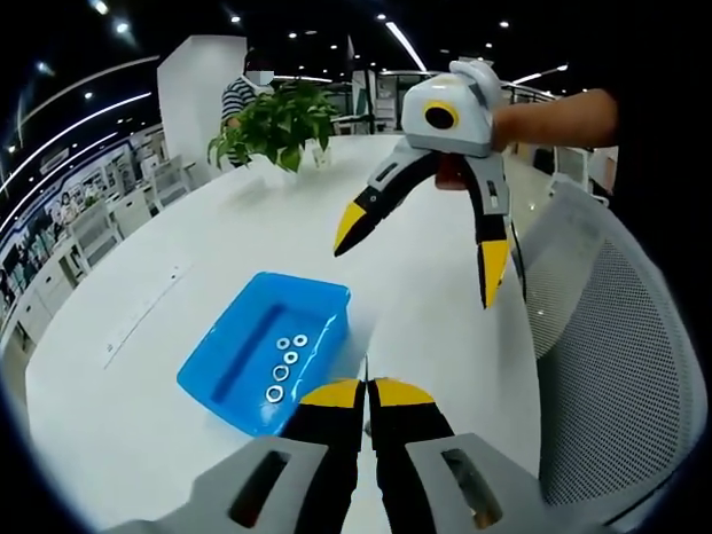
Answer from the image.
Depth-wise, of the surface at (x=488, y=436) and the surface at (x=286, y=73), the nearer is the surface at (x=488, y=436).
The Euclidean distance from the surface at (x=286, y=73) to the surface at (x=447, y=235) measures 5652 millimeters.
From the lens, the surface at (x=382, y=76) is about 4899 millimeters away.
